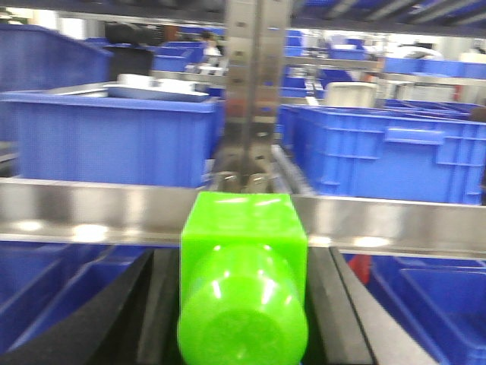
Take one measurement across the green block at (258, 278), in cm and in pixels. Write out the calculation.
Real size ≈ 3.1 cm
Endpoints: (180, 278), (305, 278)
Size in the image = 305 − 180 = 125 px
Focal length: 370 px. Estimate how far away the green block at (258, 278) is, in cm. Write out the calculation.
Depth = focal length × real size ÷ size in the image = 370 × 3.1 ÷ 125 = 9.2 cm
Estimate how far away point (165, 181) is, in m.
0.660
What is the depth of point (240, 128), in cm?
73.4
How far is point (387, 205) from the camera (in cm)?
65.2
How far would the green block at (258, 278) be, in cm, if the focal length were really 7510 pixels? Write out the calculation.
Depth = focal length × real size ÷ size in the image = 7510 × 3.1 ÷ 125 = 186.2 cm
